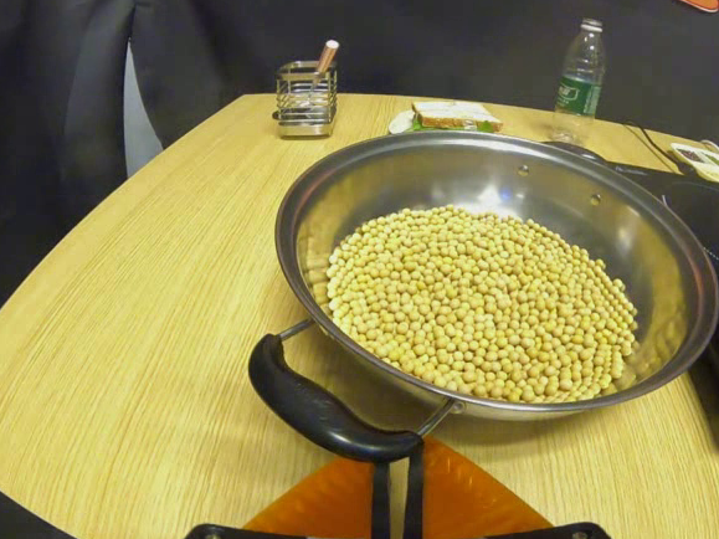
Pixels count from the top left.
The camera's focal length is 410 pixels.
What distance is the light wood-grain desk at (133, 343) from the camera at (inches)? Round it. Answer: about 9 in
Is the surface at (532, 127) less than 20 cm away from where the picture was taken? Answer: no
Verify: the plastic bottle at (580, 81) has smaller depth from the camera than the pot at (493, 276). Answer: no
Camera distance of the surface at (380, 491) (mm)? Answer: about 106 mm
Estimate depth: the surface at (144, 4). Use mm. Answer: about 560 mm
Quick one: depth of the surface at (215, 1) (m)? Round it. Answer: about 0.62 m
